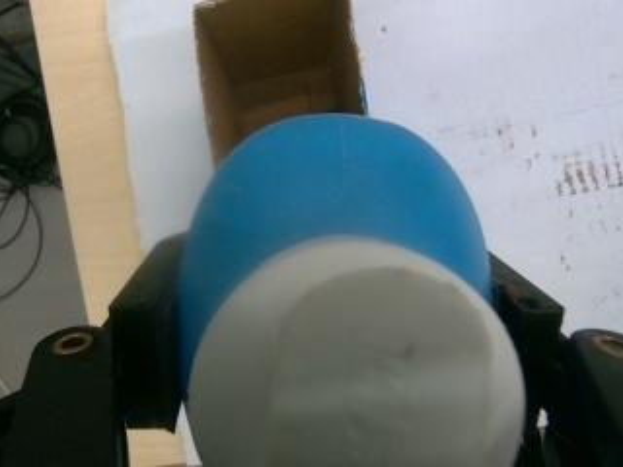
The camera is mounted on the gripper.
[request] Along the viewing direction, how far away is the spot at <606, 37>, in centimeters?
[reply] 41.9
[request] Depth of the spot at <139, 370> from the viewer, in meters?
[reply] 0.074
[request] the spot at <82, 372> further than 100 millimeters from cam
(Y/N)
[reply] N
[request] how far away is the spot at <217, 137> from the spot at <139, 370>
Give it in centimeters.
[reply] 22.3
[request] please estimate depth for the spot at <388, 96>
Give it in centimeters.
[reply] 42.2
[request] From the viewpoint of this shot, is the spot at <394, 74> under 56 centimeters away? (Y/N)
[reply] Y
